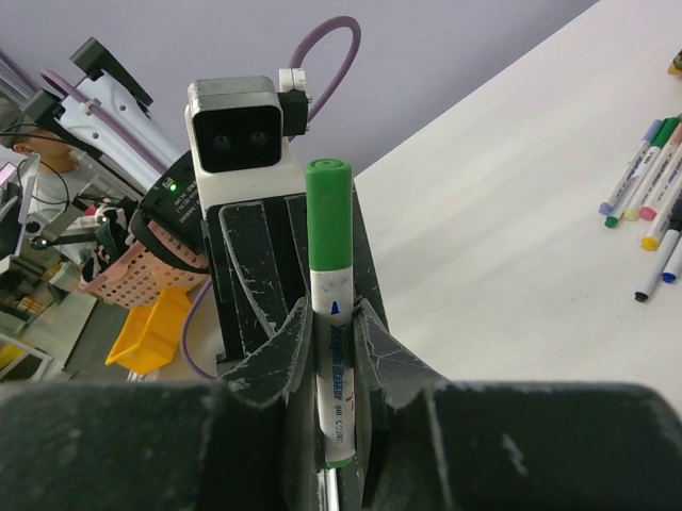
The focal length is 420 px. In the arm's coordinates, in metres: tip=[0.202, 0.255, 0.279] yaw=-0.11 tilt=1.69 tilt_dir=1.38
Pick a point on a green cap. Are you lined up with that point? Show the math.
Green cap: at (327, 176)
Going straight down, the gripper lands at: (559, 501)
Offset right in the image ~ 0.031 m (measured in the arm's xy plane; from this camera angle, the point appears left of the landing spot)
Offset up in the image ~ -0.004 m
Image right, in the arm's axes = (cos(yaw), sin(yaw)) = (cos(-0.11), sin(-0.11)) = (0.994, -0.110)
Image up, in the arm's axes = (-sin(yaw), cos(yaw)) = (0.110, 0.994)
Move = offset right * image right + offset up * image up = 0.031 * (0.994, -0.110) + (-0.004) * (0.110, 0.994) = (0.030, -0.007) m
Goal = tip + move = (0.202, 0.255) + (0.030, -0.007) = (0.232, 0.248) m
Distance to move = sqrt(0.030**2 + (-0.007)**2) = 0.031 m
Lined up (within 0.02 m)? 0.031 >= 0.02, so no
